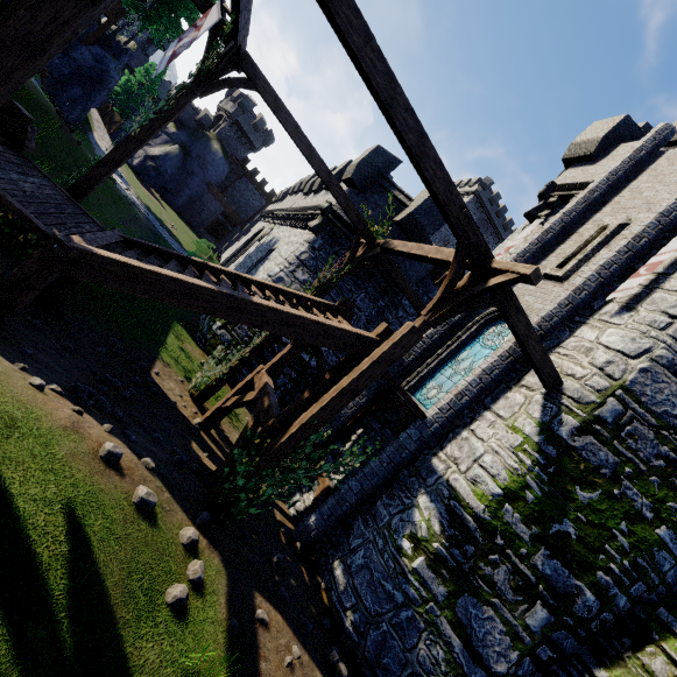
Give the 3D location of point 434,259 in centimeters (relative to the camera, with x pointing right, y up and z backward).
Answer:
(212, 174, -823)

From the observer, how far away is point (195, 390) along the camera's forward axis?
12.7 m

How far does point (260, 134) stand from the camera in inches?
2159

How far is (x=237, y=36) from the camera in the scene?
845 centimetres

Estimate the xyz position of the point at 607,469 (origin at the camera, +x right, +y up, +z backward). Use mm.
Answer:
(5303, -2574, -7147)

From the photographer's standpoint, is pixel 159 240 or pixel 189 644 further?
pixel 159 240

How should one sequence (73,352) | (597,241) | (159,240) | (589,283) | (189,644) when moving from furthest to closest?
1. (159,240)
2. (597,241)
3. (589,283)
4. (73,352)
5. (189,644)

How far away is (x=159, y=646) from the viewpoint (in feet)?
13.5

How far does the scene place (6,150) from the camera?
24.0 ft

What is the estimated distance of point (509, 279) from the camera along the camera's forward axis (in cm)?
604

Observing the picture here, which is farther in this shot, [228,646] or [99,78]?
[99,78]

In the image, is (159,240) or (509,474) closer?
(509,474)

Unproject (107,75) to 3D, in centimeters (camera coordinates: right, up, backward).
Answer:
(-1810, 2066, -3038)

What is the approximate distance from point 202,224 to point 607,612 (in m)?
55.0

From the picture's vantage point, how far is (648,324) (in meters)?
7.85

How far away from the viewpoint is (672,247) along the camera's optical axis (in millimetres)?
8545

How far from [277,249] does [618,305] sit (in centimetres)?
1573

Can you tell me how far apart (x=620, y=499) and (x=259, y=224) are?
1641 inches

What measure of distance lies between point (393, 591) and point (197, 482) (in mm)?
4535

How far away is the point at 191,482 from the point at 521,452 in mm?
6631

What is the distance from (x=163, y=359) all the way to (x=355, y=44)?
1065 cm

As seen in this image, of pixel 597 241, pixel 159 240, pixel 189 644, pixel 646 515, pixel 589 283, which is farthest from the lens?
pixel 159 240

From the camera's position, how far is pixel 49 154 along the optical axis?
48.1ft
